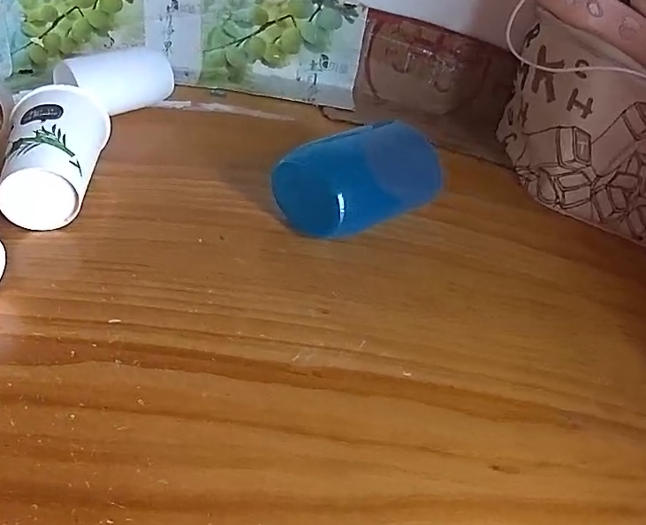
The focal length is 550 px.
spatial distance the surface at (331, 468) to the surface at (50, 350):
149 millimetres
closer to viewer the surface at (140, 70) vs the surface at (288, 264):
the surface at (288, 264)
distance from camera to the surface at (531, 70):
475 millimetres
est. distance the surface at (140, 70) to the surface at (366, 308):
281 millimetres
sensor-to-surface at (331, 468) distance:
228 millimetres
